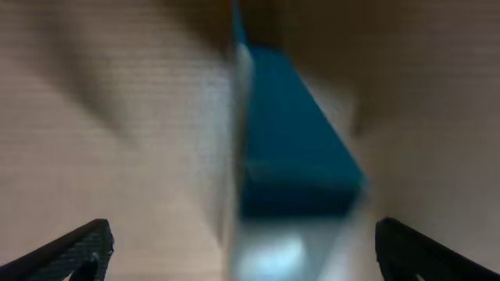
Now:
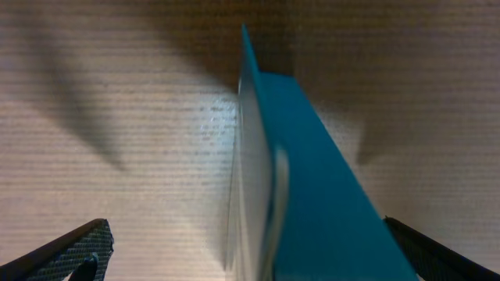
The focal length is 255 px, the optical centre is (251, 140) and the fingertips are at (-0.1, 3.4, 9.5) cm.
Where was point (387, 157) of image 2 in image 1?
[381, 131]
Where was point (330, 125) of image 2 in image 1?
[324, 99]
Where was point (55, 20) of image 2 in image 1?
out of view
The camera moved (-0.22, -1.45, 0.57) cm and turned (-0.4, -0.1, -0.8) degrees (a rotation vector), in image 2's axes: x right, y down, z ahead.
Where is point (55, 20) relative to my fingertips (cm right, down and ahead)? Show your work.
Match in image 1: out of view, so can't triangulate
Estimated depth: about 8.4 cm
Right of the camera: about -6.6 cm
Down from the camera: about -4.0 cm
Offset = (right, down, depth) - fingertips = (-6.6, -4.0, 8.4) - (-0.1, 3.4, 9.5) = (-6.5, -7.4, -1.1) cm
Between the fingers? no
